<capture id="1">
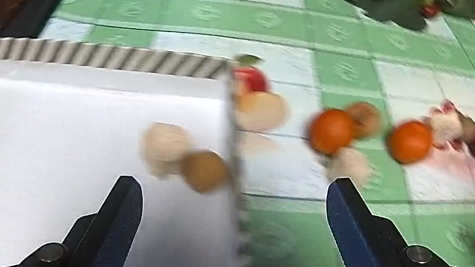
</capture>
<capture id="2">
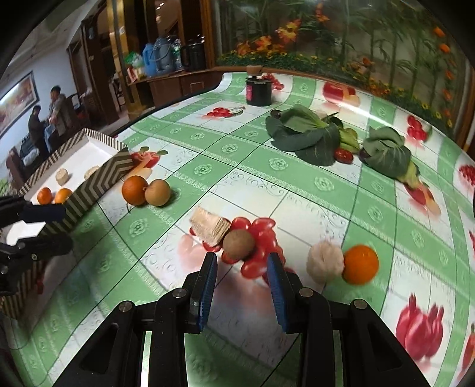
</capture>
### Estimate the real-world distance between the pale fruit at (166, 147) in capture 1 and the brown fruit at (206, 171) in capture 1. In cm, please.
I get 2.6 cm.

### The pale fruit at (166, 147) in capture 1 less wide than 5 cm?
Yes.

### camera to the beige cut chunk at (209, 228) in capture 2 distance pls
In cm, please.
I'd estimate 13.0 cm.

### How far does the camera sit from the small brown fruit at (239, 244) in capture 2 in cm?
Approximately 12.5 cm.

